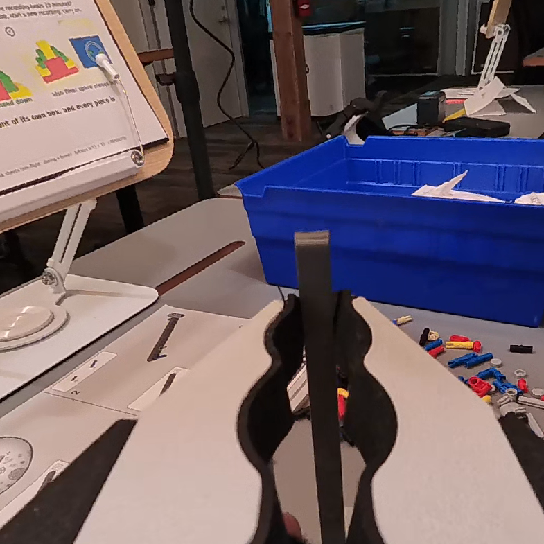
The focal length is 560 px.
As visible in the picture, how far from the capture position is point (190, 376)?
0.107m

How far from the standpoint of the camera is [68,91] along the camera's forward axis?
0.495m

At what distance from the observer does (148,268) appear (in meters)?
0.652

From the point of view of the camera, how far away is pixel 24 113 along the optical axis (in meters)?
0.462

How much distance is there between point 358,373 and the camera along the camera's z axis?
0.353 feet

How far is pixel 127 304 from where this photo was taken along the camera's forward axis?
1.838 ft
